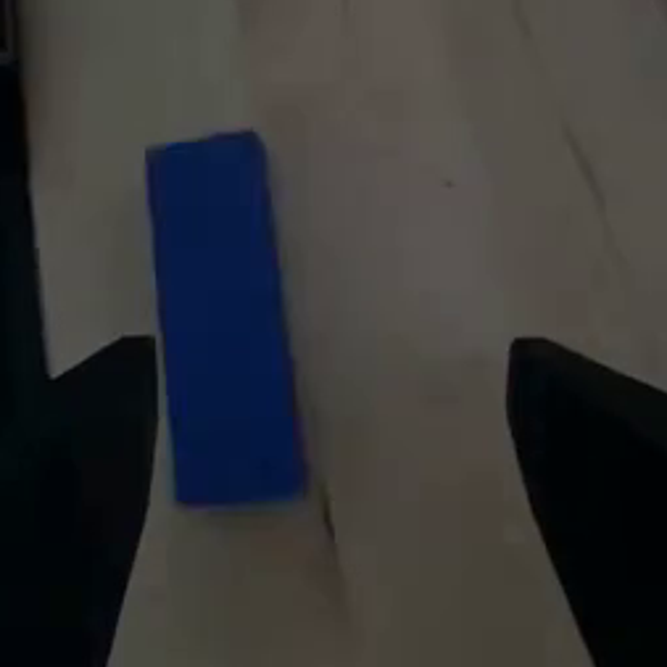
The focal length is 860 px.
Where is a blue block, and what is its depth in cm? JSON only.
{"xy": [235, 438], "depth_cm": 16.6}
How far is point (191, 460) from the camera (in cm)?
16.7
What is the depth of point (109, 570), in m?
0.083
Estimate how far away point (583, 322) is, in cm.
17.3
